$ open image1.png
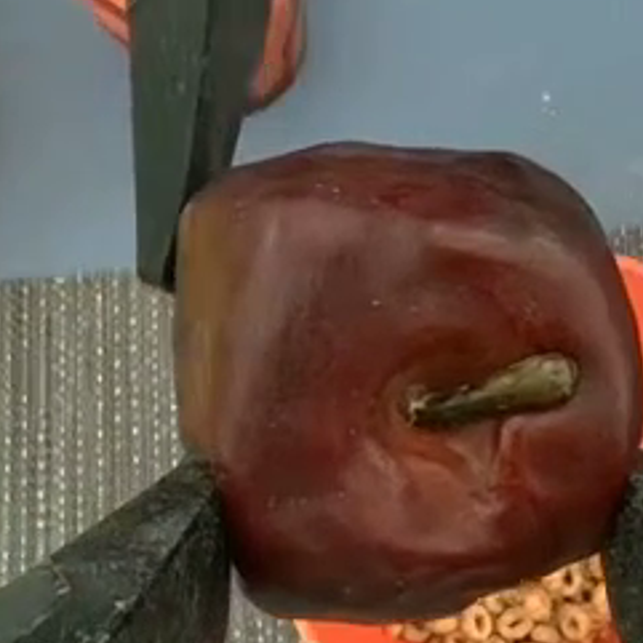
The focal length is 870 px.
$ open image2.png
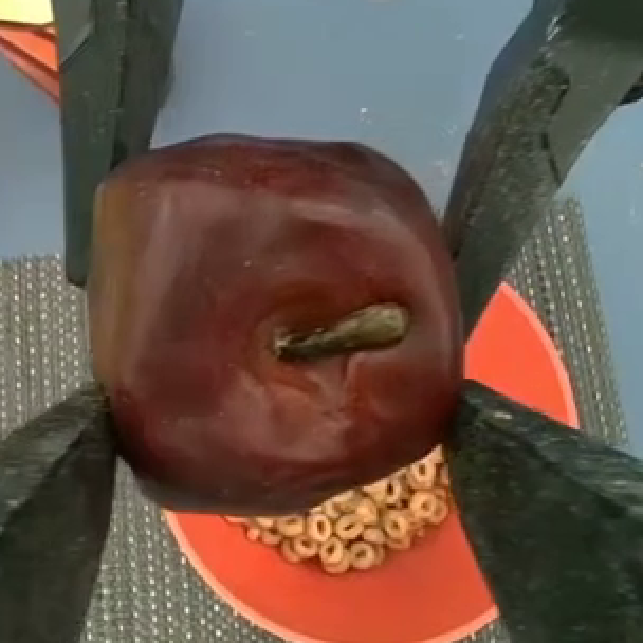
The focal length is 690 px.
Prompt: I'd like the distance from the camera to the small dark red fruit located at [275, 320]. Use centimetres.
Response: 9.1

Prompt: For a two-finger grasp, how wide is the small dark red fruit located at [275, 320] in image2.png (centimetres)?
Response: 5.2

